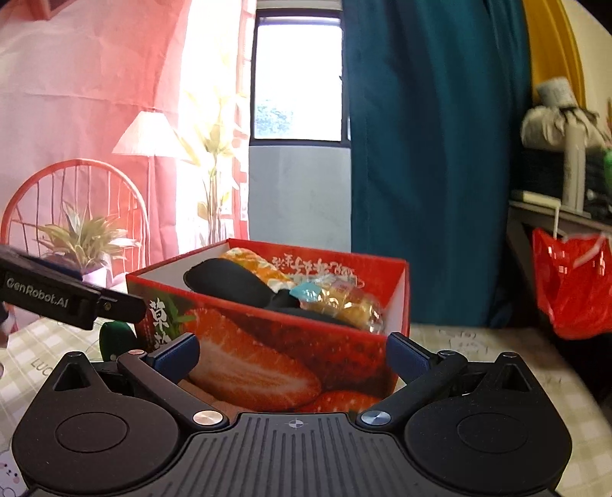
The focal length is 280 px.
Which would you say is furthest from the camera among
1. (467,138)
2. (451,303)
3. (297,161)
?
(297,161)

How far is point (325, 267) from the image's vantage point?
43.2 cm

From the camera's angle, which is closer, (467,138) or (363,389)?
(363,389)

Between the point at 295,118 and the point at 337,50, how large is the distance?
708 millimetres

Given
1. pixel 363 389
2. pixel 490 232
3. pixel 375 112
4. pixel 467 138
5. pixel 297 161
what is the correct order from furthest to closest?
pixel 297 161 > pixel 375 112 > pixel 490 232 > pixel 467 138 > pixel 363 389

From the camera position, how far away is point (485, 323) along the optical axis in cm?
45.2

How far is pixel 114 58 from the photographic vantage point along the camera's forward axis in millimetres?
429

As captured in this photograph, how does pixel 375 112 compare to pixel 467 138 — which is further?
pixel 375 112

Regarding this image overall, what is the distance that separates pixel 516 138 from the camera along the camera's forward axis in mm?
444

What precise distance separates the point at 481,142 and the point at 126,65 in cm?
76.8

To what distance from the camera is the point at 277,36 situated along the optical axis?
1.76 meters

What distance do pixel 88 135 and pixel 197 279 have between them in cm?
46.2

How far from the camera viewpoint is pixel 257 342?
23.6 cm

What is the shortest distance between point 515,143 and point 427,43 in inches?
12.41

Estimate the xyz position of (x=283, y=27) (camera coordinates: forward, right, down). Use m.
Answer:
(1.725, -0.080, -1.976)

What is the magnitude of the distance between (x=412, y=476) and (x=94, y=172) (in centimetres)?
68.8

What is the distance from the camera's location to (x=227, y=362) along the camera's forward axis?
0.848ft

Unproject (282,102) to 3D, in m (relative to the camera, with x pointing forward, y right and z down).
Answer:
(1.914, -0.080, -1.256)

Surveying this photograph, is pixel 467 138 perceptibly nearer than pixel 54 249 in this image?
Yes

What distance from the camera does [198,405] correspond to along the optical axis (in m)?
0.06

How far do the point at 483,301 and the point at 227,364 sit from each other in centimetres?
45.0

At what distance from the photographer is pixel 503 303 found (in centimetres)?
55.1

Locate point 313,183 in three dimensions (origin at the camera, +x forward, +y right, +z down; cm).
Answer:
(198.6, 14.3, -60.3)
